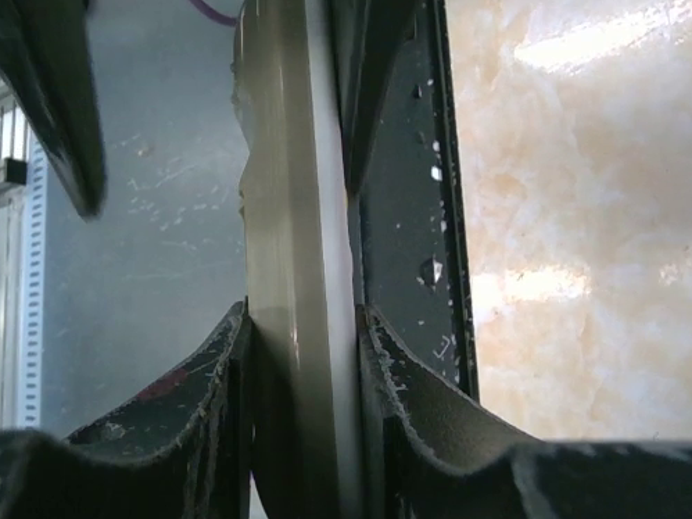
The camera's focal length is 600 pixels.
Relative to the camera, point column 476, row 396 sits at a depth of fifteen inches.
From the look of it, point column 309, row 167 is five inches from the camera.
The camera is separated from point column 175, row 244 by twenty-one inches.
